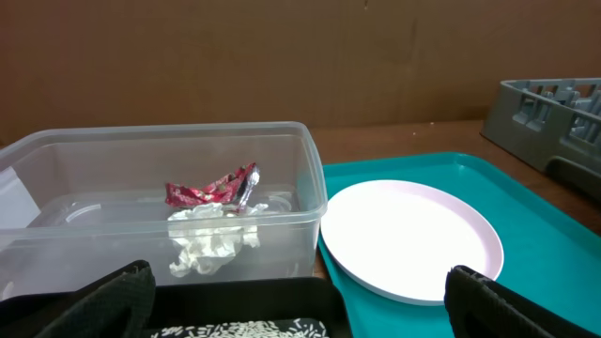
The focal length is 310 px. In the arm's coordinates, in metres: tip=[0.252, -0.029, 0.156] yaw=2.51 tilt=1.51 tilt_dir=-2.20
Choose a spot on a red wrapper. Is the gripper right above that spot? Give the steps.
Red wrapper: pixel (222, 192)
Going straight down, the gripper lands: below the picture
Offset right in the picture ≈ -0.084 m
Offset up in the picture ≈ 0.212 m
Picture right, in the arm's axes = (cos(yaw), sin(yaw)) = (cos(2.51), sin(2.51)) = (-0.807, 0.590)
Picture up, in the arm's axes = (-sin(yaw), cos(yaw)) = (-0.590, -0.807)
Move = offset right · picture right + offset up · picture up = -0.084 · (-0.807, 0.590) + 0.212 · (-0.590, -0.807) = (-0.057, -0.221) m
New position = tip + move = (0.252, -0.029) + (-0.057, -0.221) = (0.195, -0.250) m
Distance to move = √((-0.057)² + (-0.221)²) = 0.228 m
Lined up (within 0.02 m)? 0.228 ≥ 0.02, so no
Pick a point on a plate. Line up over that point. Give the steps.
Plate: pixel (404, 231)
Going straight down, the gripper lands: below the picture
Offset right in the picture ≈ 0.119 m
Offset up in the picture ≈ 0.200 m
Picture right, in the arm's axes = (cos(yaw), sin(yaw)) = (cos(2.51), sin(2.51)) = (-0.807, 0.590)
Picture up, in the arm's axes = (-sin(yaw), cos(yaw)) = (-0.590, -0.807)
Move = offset right · picture right + offset up · picture up = 0.119 · (-0.807, 0.590) + 0.200 · (-0.590, -0.807) = (-0.214, -0.091) m
New position = tip + move = (0.252, -0.029) + (-0.214, -0.091) = (0.038, -0.120) m
Distance to move = √((-0.214)² + (-0.091)²) = 0.233 m
Already lined up (within 0.02 m)? 0.233 ≥ 0.02, so no
